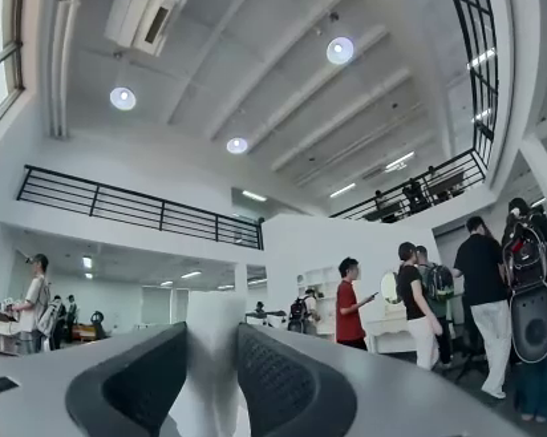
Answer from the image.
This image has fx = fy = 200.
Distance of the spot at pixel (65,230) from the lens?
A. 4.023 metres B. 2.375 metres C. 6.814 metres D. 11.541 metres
B. 2.375 metres

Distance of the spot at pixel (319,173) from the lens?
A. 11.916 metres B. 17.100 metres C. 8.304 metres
C. 8.304 metres

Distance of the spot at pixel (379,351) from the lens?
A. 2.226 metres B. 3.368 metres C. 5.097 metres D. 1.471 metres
B. 3.368 metres

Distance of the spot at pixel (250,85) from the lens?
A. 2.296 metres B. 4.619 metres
B. 4.619 metres

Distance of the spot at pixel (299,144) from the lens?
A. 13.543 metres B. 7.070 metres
B. 7.070 metres

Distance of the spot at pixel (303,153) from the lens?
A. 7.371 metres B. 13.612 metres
A. 7.371 metres

